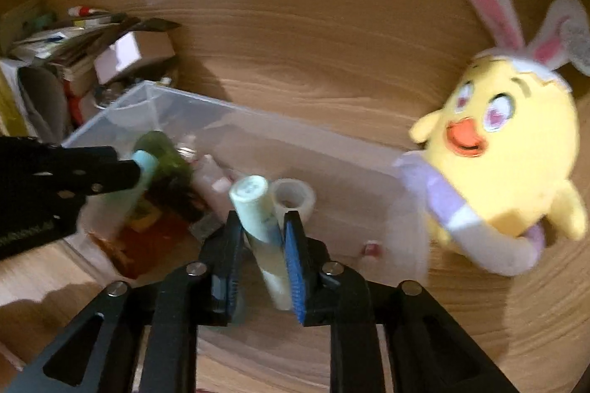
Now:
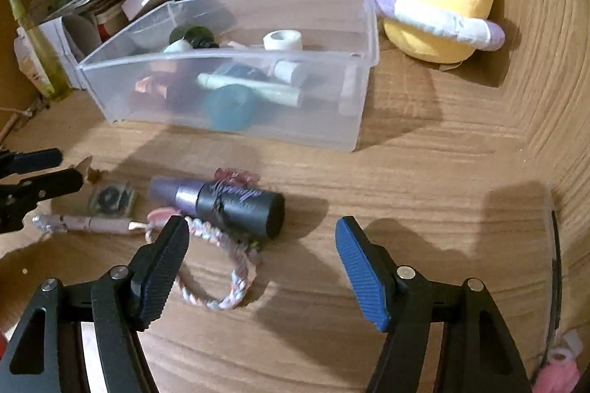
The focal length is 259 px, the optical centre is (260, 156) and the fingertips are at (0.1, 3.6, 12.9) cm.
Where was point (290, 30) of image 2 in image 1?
[303, 184]
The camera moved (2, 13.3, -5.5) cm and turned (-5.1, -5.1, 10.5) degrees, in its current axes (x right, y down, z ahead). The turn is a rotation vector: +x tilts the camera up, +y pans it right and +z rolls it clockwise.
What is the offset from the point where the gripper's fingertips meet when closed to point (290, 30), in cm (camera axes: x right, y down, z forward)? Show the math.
Same point in image 1: (303, 184)
Lens distortion: too large to triangulate
Estimated depth ≈ 27.1 cm
Right of the camera ≈ 3.5 cm
Down from the camera ≈ -14.4 cm
From the fingertips = (right, down, depth) - fingertips = (3.5, -14.4, 27.1) - (0.1, 3.6, 12.9) = (3.4, -18.0, 14.2) cm
Would the fingertips close on that exact spot? no
